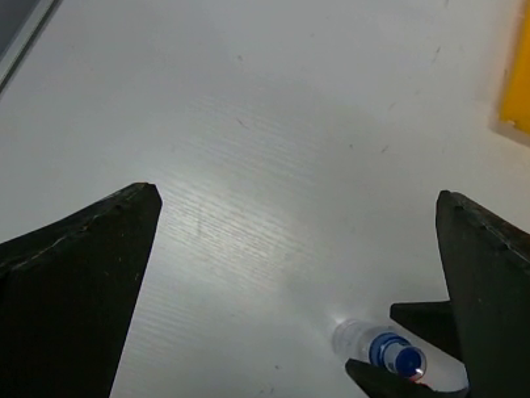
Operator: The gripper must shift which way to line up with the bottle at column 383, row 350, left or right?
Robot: right
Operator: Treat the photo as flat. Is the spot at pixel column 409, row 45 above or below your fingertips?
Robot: above
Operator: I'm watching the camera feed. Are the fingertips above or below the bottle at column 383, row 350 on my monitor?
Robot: above
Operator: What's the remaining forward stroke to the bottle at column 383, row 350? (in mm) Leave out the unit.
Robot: 6
